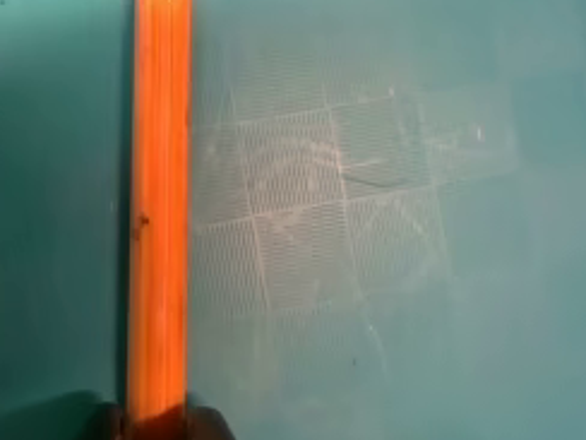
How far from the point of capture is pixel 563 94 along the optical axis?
0.115 metres

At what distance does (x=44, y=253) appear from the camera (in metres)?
0.096

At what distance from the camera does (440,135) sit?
11.0cm

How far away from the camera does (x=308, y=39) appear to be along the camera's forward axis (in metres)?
0.105

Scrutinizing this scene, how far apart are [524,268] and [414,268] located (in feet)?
0.051

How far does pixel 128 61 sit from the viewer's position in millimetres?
99

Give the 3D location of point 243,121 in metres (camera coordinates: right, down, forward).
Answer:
(-0.007, -0.013, 0.103)

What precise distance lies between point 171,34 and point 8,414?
5.3 cm

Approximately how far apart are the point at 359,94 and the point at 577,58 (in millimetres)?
32

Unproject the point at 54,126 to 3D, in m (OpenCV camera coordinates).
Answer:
(-0.031, -0.012, 0.096)

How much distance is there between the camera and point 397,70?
4.27 inches

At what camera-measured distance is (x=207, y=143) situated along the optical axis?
102 millimetres

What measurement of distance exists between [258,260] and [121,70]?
0.100ft

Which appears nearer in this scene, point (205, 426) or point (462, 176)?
point (205, 426)

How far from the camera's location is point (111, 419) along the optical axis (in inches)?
3.51

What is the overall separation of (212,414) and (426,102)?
0.050 meters

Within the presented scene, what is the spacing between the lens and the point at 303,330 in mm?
105

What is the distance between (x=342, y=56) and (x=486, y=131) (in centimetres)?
2.2

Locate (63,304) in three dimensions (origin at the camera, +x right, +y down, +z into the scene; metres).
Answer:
(-0.029, 0.011, 0.097)
